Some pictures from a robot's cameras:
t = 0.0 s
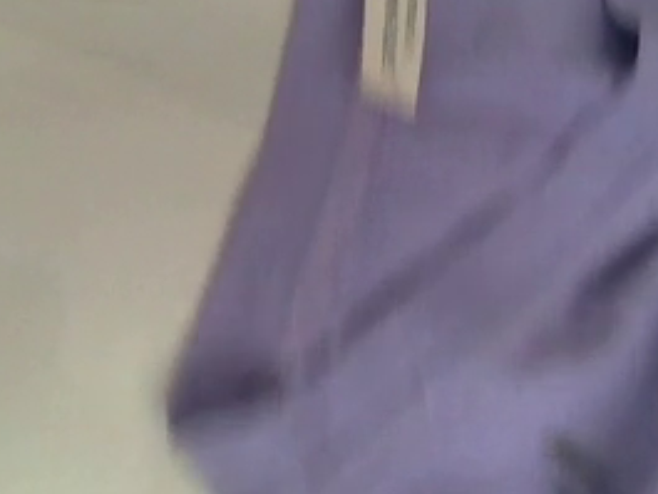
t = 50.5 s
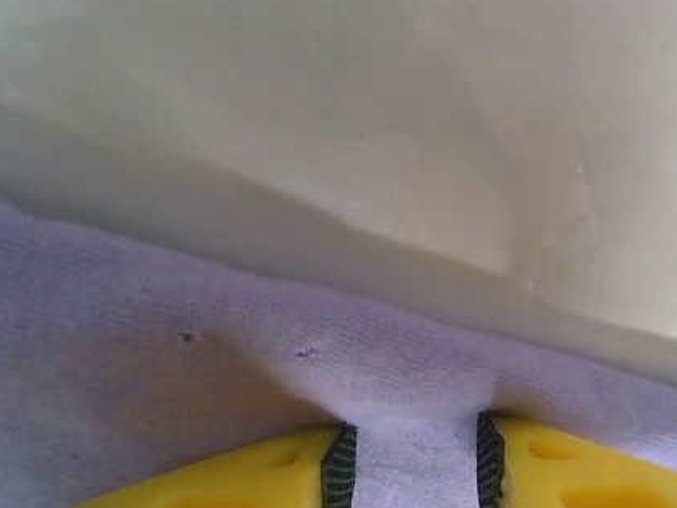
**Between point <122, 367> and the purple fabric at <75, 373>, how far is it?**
5 millimetres

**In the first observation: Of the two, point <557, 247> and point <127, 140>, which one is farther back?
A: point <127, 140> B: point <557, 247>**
B

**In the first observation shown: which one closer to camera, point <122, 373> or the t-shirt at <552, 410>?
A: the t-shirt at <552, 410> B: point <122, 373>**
B

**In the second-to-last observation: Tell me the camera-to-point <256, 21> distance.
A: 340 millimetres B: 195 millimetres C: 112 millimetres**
B

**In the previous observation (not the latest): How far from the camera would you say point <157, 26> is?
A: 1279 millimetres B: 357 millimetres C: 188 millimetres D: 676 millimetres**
C

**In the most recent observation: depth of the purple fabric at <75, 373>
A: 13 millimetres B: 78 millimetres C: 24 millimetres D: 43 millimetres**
B

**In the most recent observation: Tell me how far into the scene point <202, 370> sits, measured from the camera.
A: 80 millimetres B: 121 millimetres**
A

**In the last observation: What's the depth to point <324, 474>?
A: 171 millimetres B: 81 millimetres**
B

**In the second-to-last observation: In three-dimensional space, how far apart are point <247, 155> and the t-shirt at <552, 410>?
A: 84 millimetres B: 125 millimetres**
A

